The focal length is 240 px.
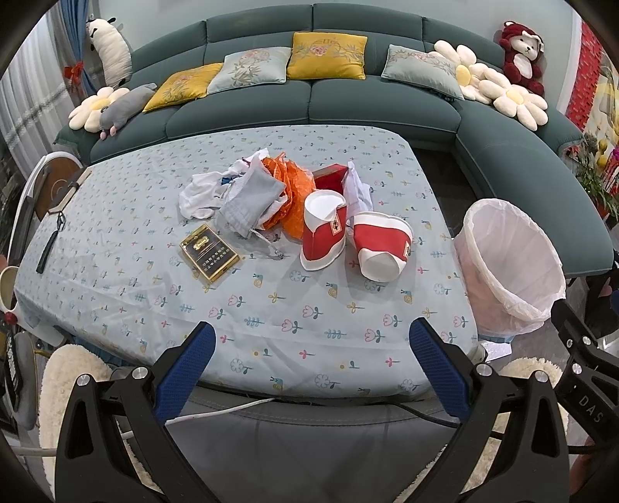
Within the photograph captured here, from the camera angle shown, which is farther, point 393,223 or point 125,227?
point 125,227

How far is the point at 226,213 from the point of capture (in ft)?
1.112

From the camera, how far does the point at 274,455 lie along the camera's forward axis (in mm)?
178

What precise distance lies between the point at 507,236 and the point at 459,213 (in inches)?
25.94

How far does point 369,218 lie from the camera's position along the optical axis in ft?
1.040

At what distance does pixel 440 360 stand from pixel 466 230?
1.002ft

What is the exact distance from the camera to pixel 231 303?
28.8 cm

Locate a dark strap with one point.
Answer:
[48, 247]

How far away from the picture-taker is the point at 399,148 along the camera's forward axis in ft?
1.598

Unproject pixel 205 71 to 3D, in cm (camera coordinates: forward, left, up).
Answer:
(98.0, 60.5, 103.6)

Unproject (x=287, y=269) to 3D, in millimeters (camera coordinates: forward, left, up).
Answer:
(315, 31, -23)

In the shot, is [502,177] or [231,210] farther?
[502,177]

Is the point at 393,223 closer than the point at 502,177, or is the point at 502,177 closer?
the point at 393,223

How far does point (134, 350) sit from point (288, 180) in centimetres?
33.2

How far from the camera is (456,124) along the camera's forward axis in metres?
0.818

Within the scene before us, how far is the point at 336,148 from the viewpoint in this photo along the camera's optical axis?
48.6 cm

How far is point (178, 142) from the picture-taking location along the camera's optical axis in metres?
0.575

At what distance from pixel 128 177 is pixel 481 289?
0.824 meters
